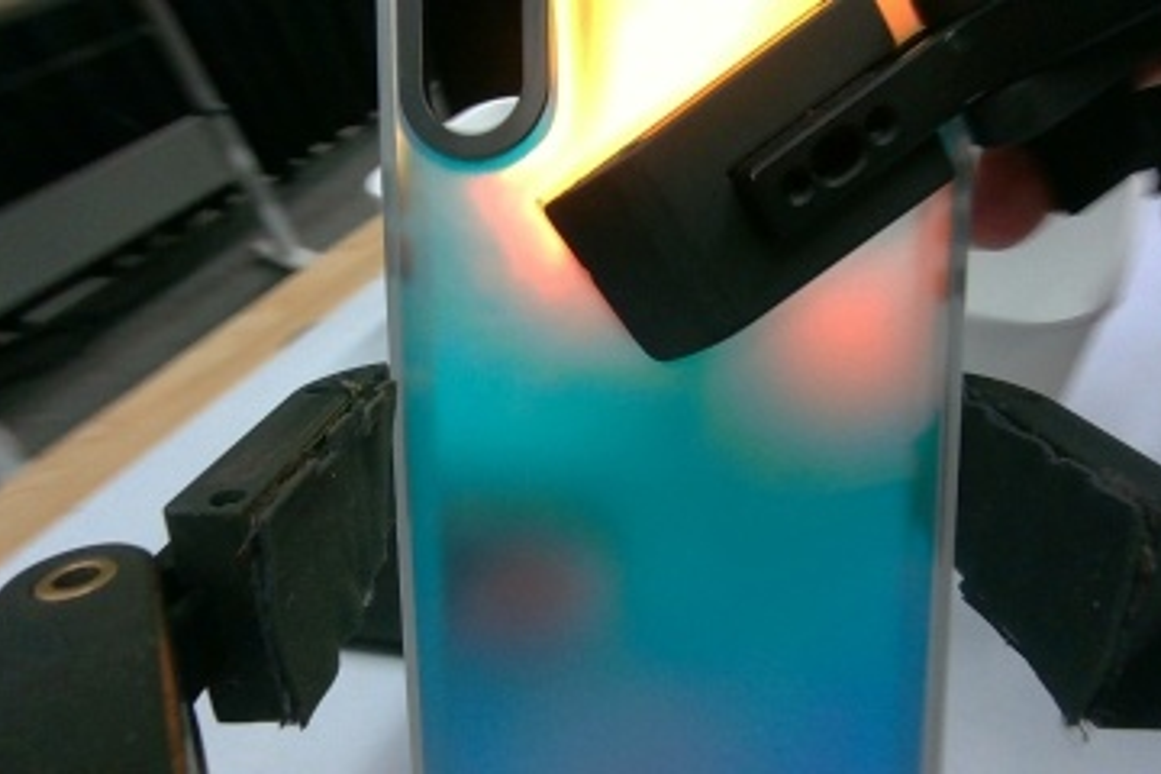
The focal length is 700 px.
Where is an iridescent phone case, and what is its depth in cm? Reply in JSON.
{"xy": [675, 517], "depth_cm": 8.7}
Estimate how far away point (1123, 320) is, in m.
0.294
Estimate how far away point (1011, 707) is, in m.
0.196
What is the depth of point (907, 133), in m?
0.063
